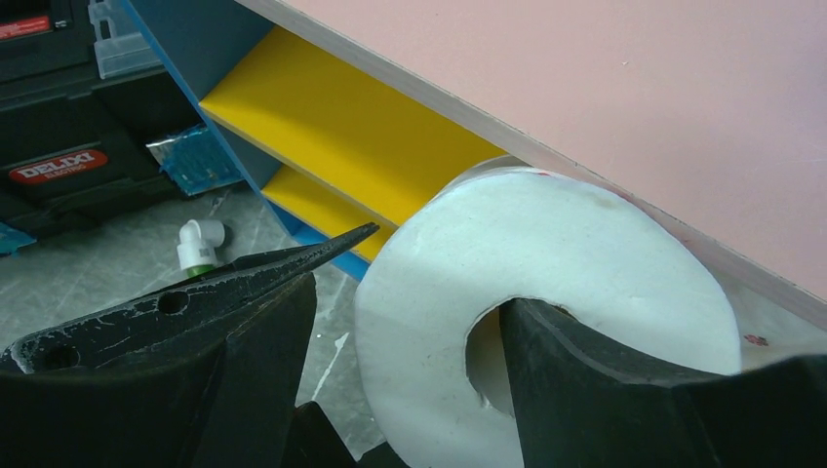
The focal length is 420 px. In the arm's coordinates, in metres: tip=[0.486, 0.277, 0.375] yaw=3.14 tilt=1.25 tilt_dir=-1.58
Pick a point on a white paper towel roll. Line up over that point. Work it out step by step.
White paper towel roll: pixel (524, 233)
Where the gripper would land: (404, 285)
Gap right in the picture ≈ 0.033 m
Gap up in the picture ≈ 0.005 m
Picture right, in the arm's axes = (cos(yaw), sin(yaw)) = (cos(3.14), sin(3.14)) = (-1.000, 0.002)
Picture up, in the arm's axes = (-sin(yaw), cos(yaw)) = (-0.002, -1.000)
Move = gap right * picture right + gap up * picture up = 0.033 * (-1.000, 0.002) + 0.005 * (-0.002, -1.000) = (-0.033, -0.005) m
New position = tip + move = (0.486, 0.277) + (-0.033, -0.005) = (0.453, 0.272) m
Length of the move = sqrt((-0.033)^2 + (-0.005)^2) = 0.033 m
Lined up before moving (within 0.02 m)? 0.033 >= 0.02, so no
